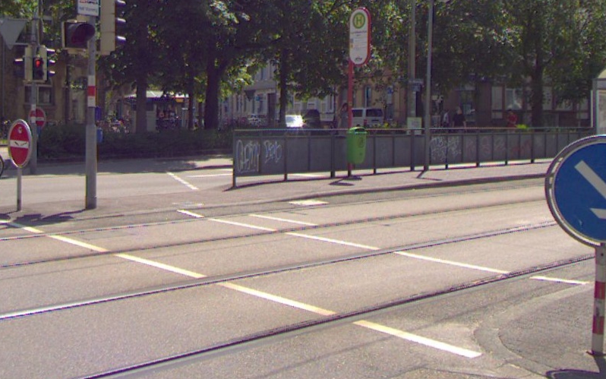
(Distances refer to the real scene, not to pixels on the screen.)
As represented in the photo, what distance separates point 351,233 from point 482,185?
23.0 feet

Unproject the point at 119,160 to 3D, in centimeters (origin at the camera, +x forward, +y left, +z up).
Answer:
(2026, 507, 73)

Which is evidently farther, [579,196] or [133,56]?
[133,56]

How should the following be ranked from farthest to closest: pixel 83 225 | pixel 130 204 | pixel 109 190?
pixel 109 190 > pixel 130 204 > pixel 83 225

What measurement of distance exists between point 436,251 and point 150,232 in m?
3.15

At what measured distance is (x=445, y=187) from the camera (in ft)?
48.4

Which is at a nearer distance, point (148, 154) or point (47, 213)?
point (47, 213)

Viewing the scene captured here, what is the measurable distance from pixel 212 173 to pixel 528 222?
8.15 meters

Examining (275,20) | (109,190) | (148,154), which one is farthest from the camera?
(275,20)

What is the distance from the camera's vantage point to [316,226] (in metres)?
9.57

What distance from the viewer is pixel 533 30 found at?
4034 centimetres

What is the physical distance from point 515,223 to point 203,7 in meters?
14.6

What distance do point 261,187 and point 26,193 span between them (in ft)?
13.3

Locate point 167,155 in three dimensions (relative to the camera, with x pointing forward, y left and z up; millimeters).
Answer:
(21824, 4001, 942)

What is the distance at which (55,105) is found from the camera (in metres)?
42.2

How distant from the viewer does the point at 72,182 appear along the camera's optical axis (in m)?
14.2

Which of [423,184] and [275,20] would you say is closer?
[423,184]

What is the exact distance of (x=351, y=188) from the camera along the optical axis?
45.2 feet

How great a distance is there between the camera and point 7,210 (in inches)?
387

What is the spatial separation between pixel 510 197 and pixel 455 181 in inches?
94.8

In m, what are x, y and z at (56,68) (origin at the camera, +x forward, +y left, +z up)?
(41.81, 14.39, 6.68)

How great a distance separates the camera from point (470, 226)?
9.97m

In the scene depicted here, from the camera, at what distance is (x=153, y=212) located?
10.1m
